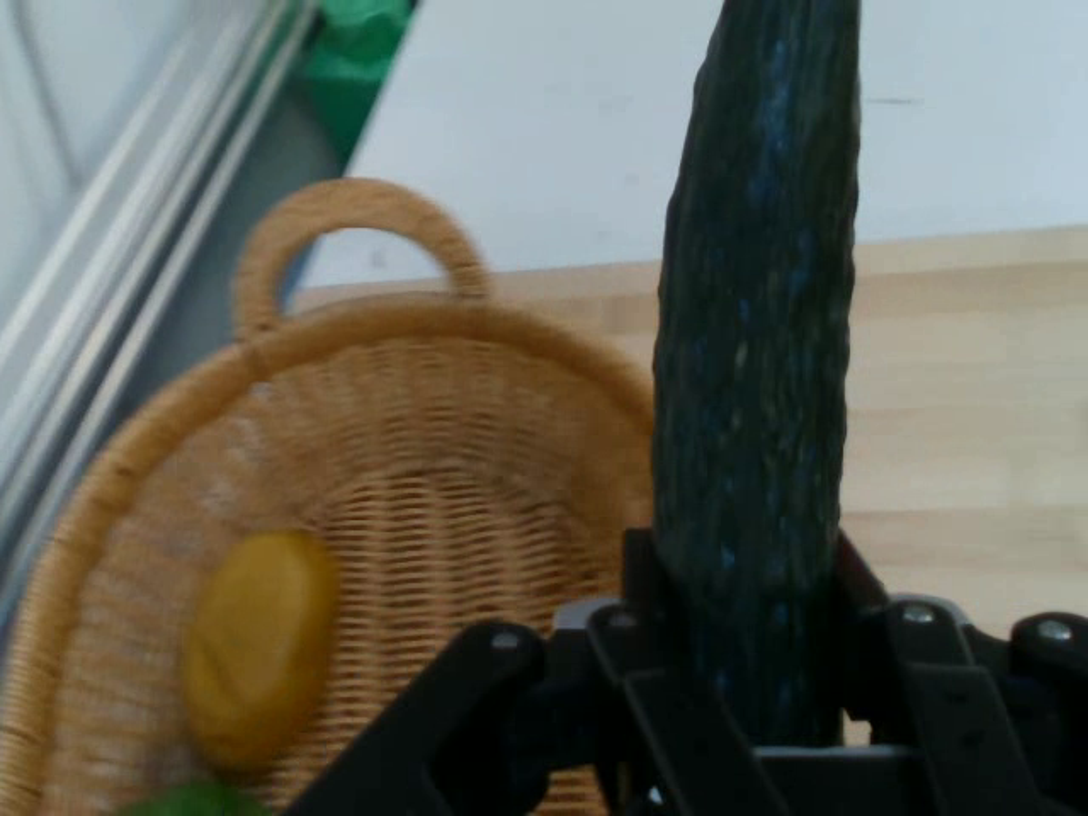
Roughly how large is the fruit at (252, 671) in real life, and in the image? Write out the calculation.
Actual size ≈ 8.8 cm
Endpoints: (233, 771), (281, 531)
Size in the image = √((281 − 233)² + (771 − 531)²) = 245 px
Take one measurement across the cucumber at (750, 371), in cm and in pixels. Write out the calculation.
Actual size ≈ 2.9 cm
Endpoints: (653, 369), (845, 373)
Size in the image = √((845 − 653)² + (373 − 369)²) = 192 px
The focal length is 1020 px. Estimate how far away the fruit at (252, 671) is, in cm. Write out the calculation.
Depth = focal length × actual size / size in the image = 1020 × 8.8 / 245 = 36.6 cm
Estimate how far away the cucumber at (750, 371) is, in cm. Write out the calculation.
Depth = focal length × actual size / size in the image = 1020 × 2.9 / 192 = 15.4 cm
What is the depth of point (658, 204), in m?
0.546
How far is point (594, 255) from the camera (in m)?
0.537
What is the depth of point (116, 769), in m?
0.396
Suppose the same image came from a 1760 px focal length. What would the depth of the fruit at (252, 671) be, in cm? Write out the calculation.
Depth = focal length × actual size / size in the image = 1760 × 8.8 / 245 = 63.2 cm
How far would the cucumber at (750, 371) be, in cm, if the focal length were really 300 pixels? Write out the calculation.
Depth = focal length × actual size / size in the image = 300 × 2.9 / 192 = 4.5 cm
